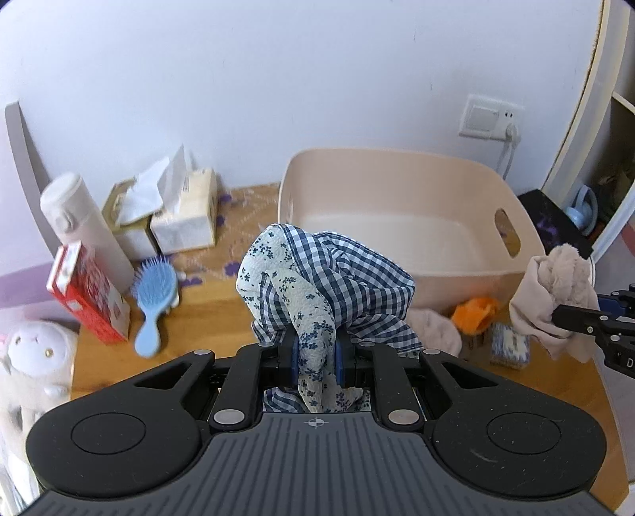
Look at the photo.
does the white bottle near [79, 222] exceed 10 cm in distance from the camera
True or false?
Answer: True
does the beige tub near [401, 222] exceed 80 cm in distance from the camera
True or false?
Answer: False
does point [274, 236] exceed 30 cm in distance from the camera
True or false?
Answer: False
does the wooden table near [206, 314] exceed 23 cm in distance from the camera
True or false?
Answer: True
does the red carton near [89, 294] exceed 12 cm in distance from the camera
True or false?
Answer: True
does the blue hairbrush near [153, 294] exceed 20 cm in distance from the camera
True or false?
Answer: True
